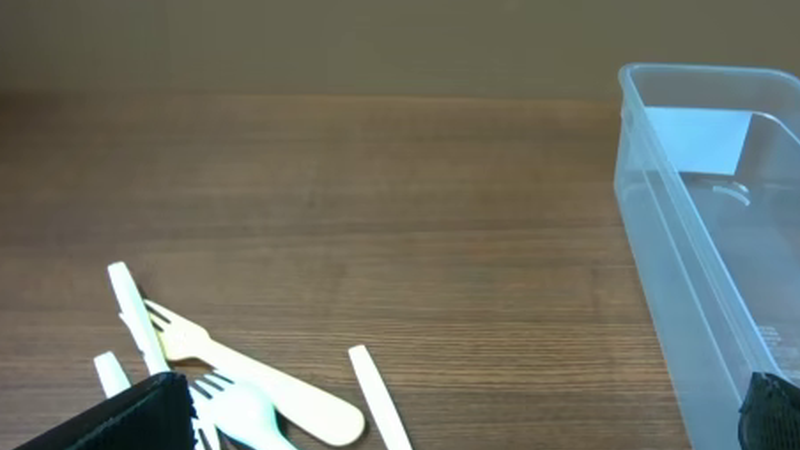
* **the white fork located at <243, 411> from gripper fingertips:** 21cm
